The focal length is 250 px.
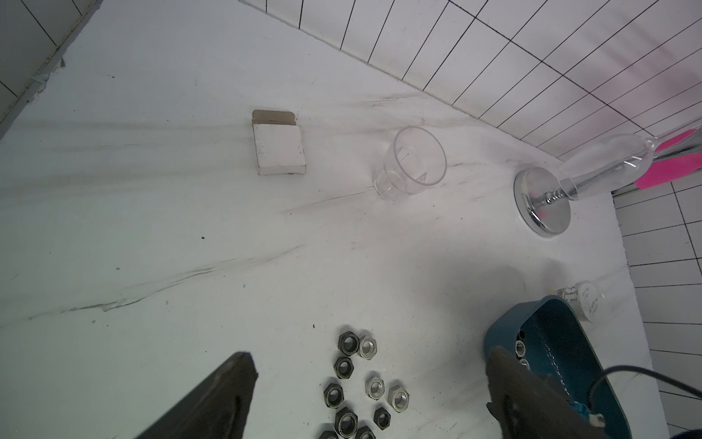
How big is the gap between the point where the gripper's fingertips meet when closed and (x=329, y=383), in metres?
0.241

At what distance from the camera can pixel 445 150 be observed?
47.5 cm

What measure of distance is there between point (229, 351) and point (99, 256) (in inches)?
6.14

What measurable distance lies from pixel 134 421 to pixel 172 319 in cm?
8.2

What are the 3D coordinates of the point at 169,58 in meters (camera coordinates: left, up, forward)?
(0.252, 0.200, 0.324)

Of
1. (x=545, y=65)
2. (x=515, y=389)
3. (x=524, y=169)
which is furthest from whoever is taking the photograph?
(x=524, y=169)

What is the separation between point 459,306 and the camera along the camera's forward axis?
39.3 cm

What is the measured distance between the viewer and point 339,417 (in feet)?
0.917

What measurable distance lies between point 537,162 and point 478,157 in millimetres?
194

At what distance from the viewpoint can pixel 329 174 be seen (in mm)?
368

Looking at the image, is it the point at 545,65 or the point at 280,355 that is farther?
the point at 545,65

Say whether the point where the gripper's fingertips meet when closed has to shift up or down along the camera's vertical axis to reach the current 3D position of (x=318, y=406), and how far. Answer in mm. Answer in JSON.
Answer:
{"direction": "down", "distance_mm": 150}

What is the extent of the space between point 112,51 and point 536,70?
2.135 feet

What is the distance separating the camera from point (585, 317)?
0.418 m

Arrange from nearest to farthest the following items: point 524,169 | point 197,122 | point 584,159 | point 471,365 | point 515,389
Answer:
1. point 515,389
2. point 197,122
3. point 471,365
4. point 584,159
5. point 524,169

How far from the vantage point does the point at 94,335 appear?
0.230m

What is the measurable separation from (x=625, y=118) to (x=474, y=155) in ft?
1.085

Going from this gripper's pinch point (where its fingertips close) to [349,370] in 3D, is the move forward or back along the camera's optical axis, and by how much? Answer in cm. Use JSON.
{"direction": "forward", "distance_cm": 20.4}

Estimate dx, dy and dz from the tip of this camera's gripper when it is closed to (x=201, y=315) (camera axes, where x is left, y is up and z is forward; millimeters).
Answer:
(171, -45, 168)

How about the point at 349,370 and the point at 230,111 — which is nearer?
the point at 349,370

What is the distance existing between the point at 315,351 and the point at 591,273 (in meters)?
0.624

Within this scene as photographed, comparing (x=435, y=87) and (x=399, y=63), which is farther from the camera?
(x=435, y=87)

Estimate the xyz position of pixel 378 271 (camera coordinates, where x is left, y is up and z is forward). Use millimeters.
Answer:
(-26, -70, 356)

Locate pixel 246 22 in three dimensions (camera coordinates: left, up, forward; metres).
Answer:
(0.178, 0.288, 0.383)

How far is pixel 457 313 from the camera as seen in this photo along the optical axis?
388 millimetres

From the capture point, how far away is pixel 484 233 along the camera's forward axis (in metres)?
0.457

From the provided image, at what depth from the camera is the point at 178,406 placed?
2.64 inches
